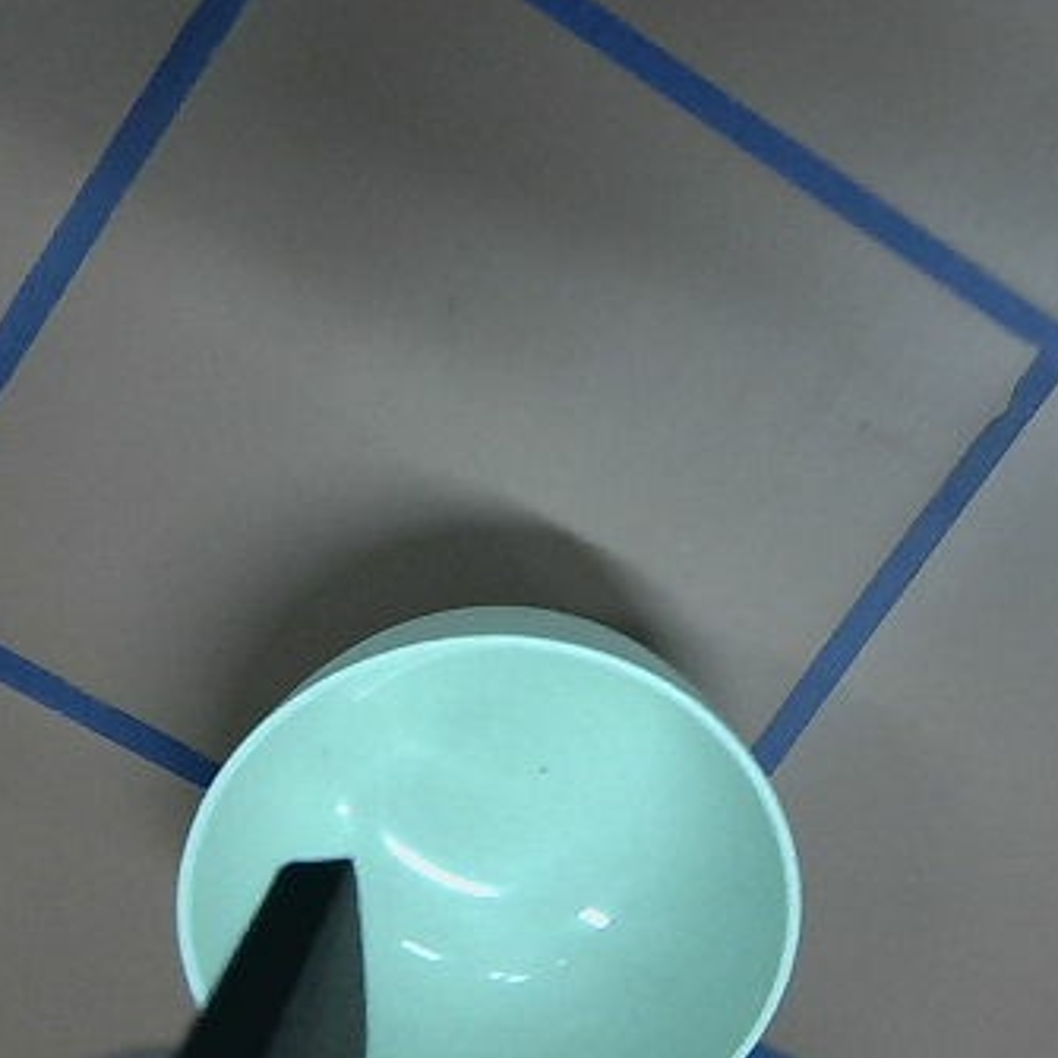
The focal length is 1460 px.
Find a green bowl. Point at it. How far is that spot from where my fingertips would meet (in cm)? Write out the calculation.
Where the fingertips would meet: pixel (797, 881), depth ≈ 16.0 cm
Green bowl: pixel (566, 841), depth ≈ 41.3 cm
Ahead = object depth − fingertip depth = 41.3 − 16.0 = 25.3 cm
Right of the fingertips ≈ -4.6 cm
Down from the fingertips ≈ 7.9 cm
Straight-line distance = √(ahead² + right² + down²) = √(25.3² + (-4.6)² + 7.9²) = 26.9 cm
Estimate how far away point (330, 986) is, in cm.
13.2
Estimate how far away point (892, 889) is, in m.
0.44
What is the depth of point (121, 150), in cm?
37.2
